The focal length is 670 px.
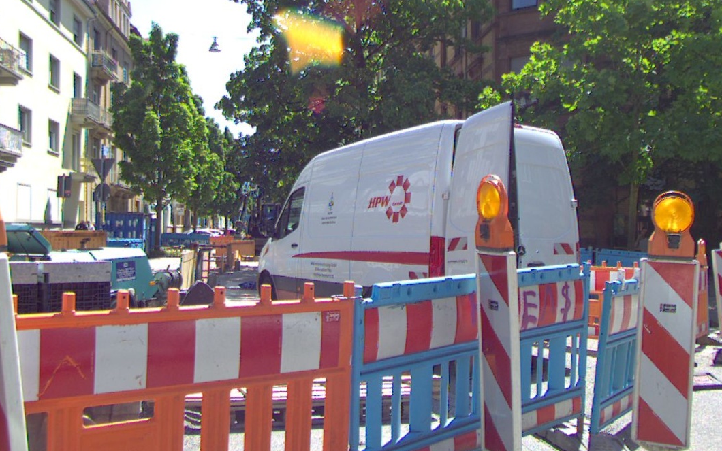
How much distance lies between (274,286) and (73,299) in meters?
5.93

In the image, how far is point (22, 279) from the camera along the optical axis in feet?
7.18

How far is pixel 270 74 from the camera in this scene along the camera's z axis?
25414 mm

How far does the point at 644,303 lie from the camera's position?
4.32 m

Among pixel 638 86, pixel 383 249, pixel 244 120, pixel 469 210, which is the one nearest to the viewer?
pixel 469 210

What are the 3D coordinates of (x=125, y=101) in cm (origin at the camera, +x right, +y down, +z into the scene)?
(-1274, -650, 3494)

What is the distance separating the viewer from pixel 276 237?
10906mm

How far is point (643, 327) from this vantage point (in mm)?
4364

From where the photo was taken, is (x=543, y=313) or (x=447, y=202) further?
(x=447, y=202)

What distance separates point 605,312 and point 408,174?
11.2 feet

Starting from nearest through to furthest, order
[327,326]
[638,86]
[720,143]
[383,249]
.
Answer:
1. [383,249]
2. [327,326]
3. [720,143]
4. [638,86]

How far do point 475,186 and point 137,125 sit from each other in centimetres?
3063

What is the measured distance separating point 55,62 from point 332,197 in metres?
31.5

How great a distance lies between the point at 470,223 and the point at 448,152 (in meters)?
0.94

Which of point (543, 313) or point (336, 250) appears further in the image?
point (336, 250)

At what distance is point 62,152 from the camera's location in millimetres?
37378

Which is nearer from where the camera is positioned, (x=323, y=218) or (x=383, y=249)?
(x=383, y=249)

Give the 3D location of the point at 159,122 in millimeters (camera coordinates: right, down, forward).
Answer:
(-11245, -5529, 36265)

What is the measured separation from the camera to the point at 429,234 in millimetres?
7266

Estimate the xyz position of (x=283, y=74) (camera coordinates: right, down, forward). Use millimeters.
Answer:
(-2746, -5090, 23219)

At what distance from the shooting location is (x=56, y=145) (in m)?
35.3

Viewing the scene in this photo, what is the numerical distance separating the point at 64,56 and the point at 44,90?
416cm

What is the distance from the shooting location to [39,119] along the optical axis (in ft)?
108
